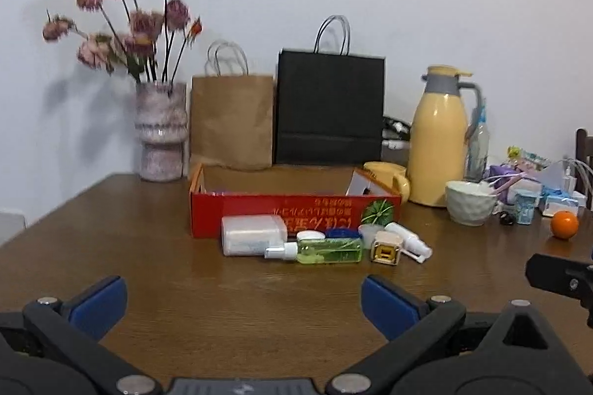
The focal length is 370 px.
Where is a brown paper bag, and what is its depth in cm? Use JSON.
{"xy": [231, 108], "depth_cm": 87.6}
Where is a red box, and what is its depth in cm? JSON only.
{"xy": [322, 199], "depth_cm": 53.3}
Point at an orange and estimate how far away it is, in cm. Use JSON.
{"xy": [560, 219], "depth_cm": 52.5}
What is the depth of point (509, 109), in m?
0.908
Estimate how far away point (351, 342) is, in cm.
30.6
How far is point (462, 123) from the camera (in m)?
0.690
